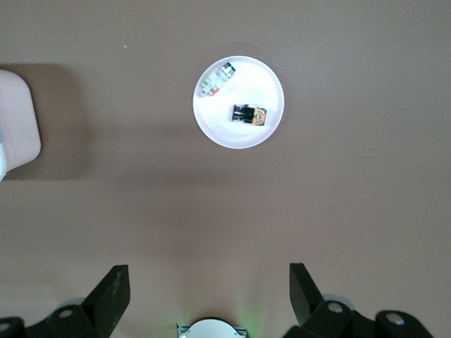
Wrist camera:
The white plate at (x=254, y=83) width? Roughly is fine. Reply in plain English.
I'd put it at 183 mm.

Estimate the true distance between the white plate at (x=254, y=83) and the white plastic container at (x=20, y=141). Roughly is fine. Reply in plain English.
About 482 mm apart.

